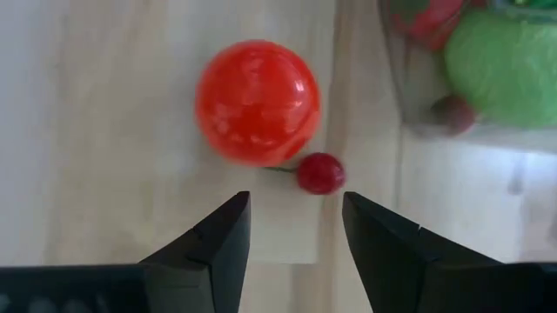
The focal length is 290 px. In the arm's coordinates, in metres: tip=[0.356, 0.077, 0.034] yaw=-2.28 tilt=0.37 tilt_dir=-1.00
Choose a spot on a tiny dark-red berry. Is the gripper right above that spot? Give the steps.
Tiny dark-red berry: at (320, 172)
Spot straight below the gripper: (288, 189)
Offset right in the picture: about 0.012 m
Offset up in the picture: about 0.010 m
Picture right, in the arm's axes = (cos(yaw), sin(yaw)) = (cos(-2.28), sin(-2.28)) = (-0.651, -0.759)
Picture up, in the arm's axes = (-sin(yaw), cos(yaw)) = (0.759, -0.651)
Move = offset right * picture right + offset up * picture up = 0.012 * (-0.651, -0.759) + 0.010 * (0.759, -0.651) = (0.000, -0.016) m
Goal = tip + move = (0.356, 0.077) + (0.000, -0.016) = (0.356, 0.061) m
Distance to move = sqrt(0.000^2 + (-0.016)^2) = 0.016 m
Lined up (within 0.02 m)? 0.016 < 0.02, so yes
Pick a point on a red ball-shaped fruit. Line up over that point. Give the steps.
Red ball-shaped fruit: at (257, 103)
Spot straight below the gripper: (288, 189)
Offset right in the picture: about -0.019 m
Offset up in the picture: about 0.038 m
Picture right, in the arm's axes = (cos(yaw), sin(yaw)) = (cos(-2.28), sin(-2.28)) = (-0.651, -0.759)
Picture up, in the arm's axes = (-sin(yaw), cos(yaw)) = (0.759, -0.651)
Move = offset right * picture right + offset up * picture up = -0.019 * (-0.651, -0.759) + 0.038 * (0.759, -0.651) = (0.041, -0.010) m
Goal = tip + move = (0.356, 0.077) + (0.041, -0.010) = (0.397, 0.067) m
Distance to move = sqrt(0.041^2 + (-0.010)^2) = 0.042 m
Lined up to begin with (within 0.02 m)? 0.042 >= 0.02, so no
